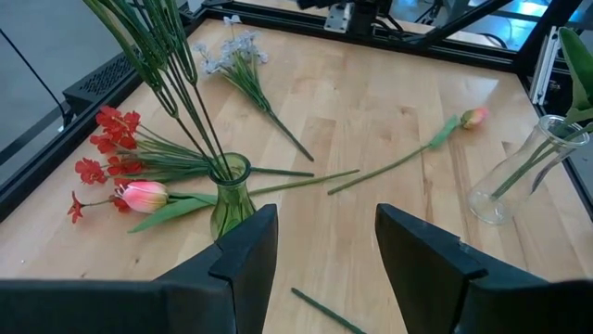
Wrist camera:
Operator: A guess about which side of the pink bud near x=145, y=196 the green vase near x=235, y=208 is on turned out correct. Which side was guessed, right or left?
Robot: Right.
Operator: Which direction, left or right as seen by the camera, moves the green vase horizontally farther from the pink bud?
Robot: Right.
Operator: A puck slides from the bloom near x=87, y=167 horizontally toward the right border of the image. Will it go over the image's central vertical line?
Robot: Yes.
Operator: After a vertical cut through the gripper's center, which piece, right or left, should I keep to get rid of the bloom?
Robot: Right.
